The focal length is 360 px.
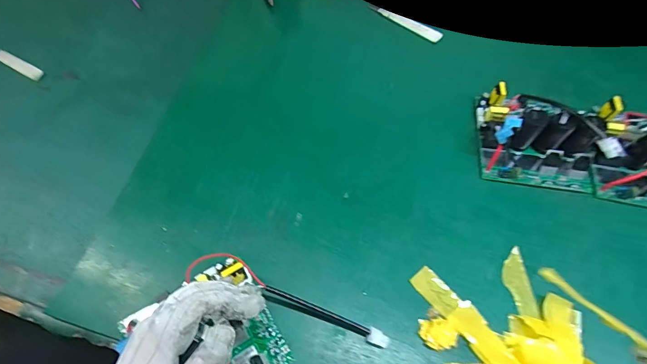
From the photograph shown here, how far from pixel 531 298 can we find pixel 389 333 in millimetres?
152

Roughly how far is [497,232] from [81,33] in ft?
2.476

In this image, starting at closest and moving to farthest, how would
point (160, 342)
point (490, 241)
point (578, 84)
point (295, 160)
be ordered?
point (160, 342), point (490, 241), point (295, 160), point (578, 84)

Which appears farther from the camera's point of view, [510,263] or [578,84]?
[578,84]

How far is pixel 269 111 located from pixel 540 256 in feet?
1.256

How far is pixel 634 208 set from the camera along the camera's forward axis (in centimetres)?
45.7

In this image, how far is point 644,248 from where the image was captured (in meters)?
0.433

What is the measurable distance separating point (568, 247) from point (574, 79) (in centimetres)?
27.4

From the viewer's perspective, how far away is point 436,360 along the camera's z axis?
14.07 inches

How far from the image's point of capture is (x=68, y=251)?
0.394 meters

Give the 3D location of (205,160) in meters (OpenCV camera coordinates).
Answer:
(-0.156, -0.029, 0.458)

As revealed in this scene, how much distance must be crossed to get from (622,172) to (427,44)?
1.038 ft

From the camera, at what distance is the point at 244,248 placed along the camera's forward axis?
15.90 inches

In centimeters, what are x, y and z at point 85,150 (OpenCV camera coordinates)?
(-32.5, -4.2, 45.8)

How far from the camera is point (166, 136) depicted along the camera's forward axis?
0.460 metres

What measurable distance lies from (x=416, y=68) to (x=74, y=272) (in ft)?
1.848

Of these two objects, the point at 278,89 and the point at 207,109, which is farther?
the point at 278,89

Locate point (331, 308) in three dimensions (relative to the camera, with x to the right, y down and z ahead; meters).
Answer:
(0.007, 0.132, 0.378)

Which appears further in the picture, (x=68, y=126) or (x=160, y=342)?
(x=68, y=126)

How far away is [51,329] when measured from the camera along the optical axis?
34.7 cm

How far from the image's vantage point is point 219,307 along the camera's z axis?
25.8 centimetres

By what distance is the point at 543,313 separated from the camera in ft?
1.248

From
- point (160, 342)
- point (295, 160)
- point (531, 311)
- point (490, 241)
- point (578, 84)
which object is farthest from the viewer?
point (578, 84)
